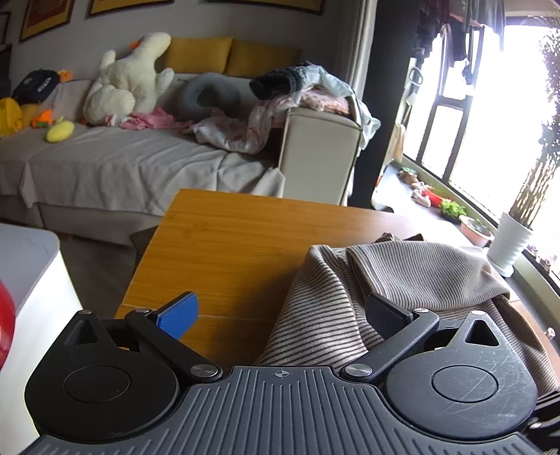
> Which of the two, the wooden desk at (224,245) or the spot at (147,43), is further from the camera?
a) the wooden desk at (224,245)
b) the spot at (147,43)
b)
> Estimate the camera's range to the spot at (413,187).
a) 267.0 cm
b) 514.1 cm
a)
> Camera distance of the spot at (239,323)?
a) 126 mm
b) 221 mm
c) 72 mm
b)
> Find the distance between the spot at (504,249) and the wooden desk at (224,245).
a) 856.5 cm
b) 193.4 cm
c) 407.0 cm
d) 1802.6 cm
b)
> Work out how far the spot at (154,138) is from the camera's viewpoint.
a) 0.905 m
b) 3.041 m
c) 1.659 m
a)
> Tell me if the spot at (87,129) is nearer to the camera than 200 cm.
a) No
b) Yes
b)
